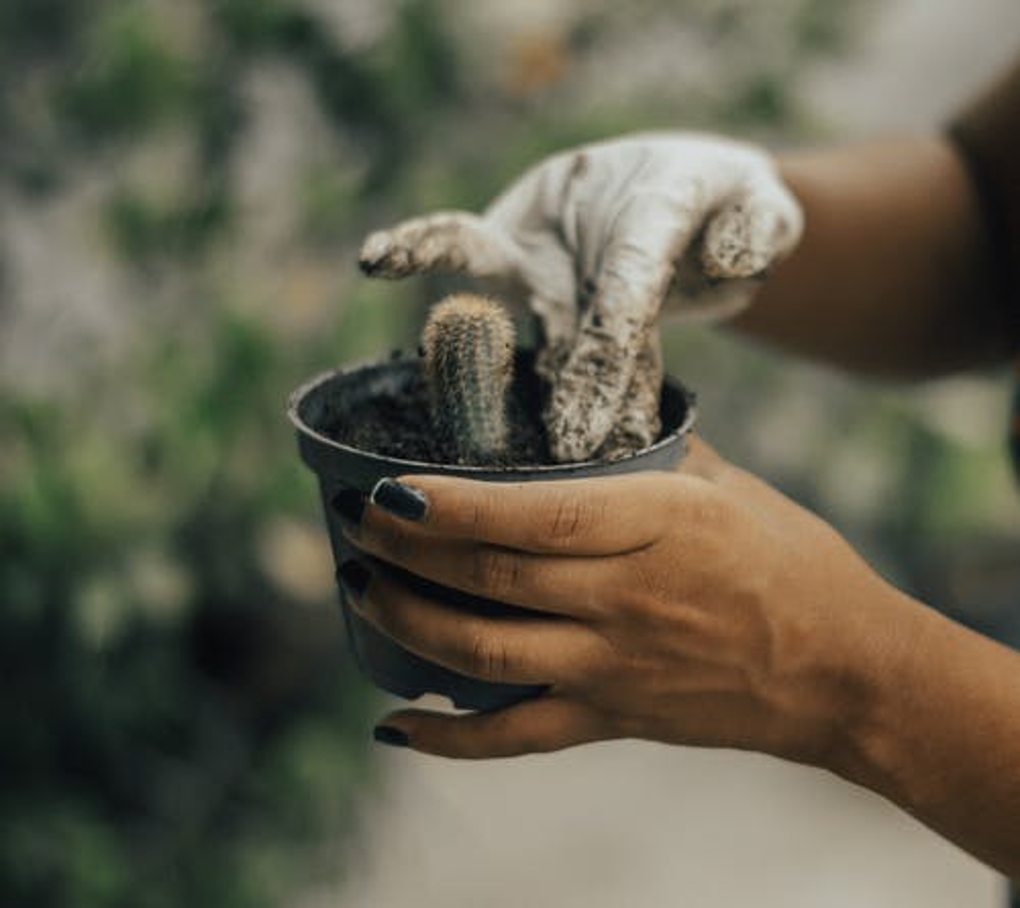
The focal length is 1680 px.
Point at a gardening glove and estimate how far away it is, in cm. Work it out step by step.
Position in the image: (610, 266)
Edge pixels: (370, 274), (794, 200)
Size in the image = √((794 - 370)² + (274 - 200)²) = 430 px
Real size ≈ 13.7 cm
Distance from the camera = focal length × real size / size in the image = 1680 × 13.7 / 430 = 53.5 cm
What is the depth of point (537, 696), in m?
0.494
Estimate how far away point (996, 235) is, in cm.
67.7
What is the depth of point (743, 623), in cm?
47.8
